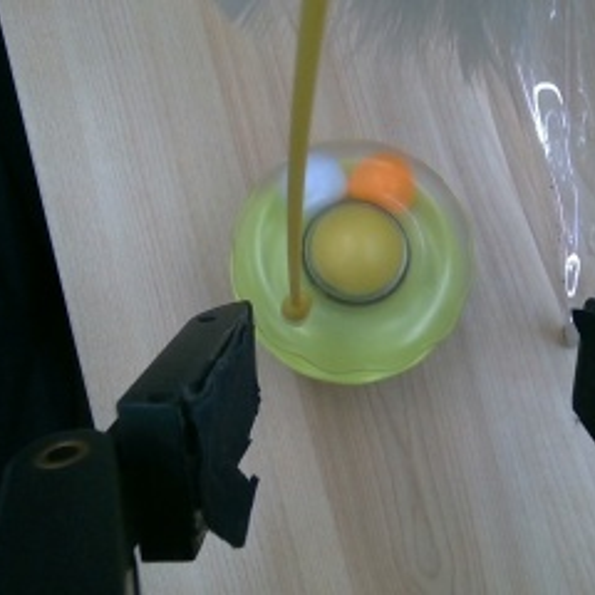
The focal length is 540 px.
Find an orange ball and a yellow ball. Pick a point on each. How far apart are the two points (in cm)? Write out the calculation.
Orange ball: at (380, 184), depth ≈ 19.0 cm
Yellow ball: at (355, 236), depth ≈ 18.0 cm
Gap across the image ≈ 2.1 cm
Depth gap = 19.0 - 18.0 = 1.0 cm
Straight-line distance = √(gap across the image² + depth gap²) = √(2.1² + 1.0²) = 2.3 cm
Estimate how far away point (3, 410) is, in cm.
29.5
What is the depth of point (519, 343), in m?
0.25
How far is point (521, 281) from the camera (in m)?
0.25
